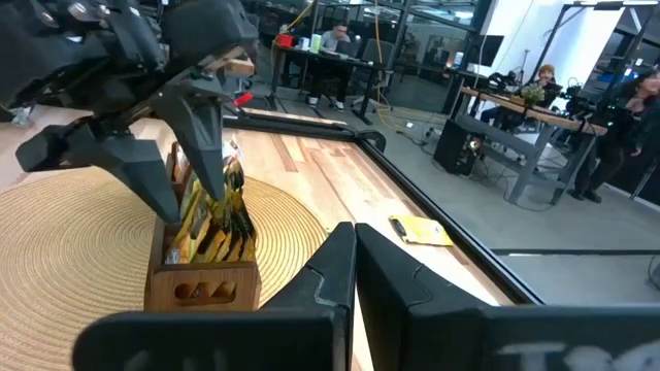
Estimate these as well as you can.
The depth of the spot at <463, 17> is 183.1 inches.
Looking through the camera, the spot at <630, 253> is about 105.7 inches away.
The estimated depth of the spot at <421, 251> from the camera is 17.1 inches.
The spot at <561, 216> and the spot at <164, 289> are 144.6 inches apart.
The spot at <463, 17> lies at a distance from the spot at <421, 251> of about 203.8 inches.
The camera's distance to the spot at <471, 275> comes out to 16.1 inches.
